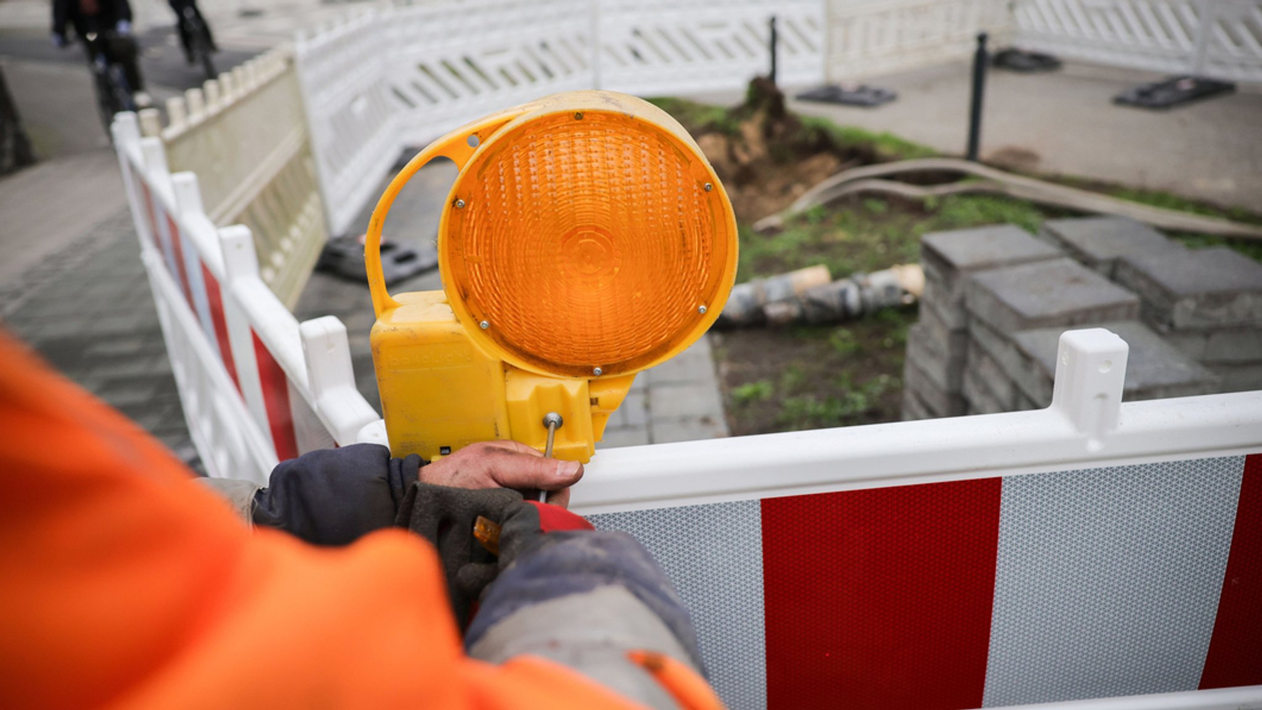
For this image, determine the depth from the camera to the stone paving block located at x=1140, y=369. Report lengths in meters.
1.912m
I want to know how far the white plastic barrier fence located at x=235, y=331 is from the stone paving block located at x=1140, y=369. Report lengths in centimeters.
140.5cm
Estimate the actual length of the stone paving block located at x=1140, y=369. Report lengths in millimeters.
317mm
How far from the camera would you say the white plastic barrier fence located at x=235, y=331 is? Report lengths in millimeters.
1908mm
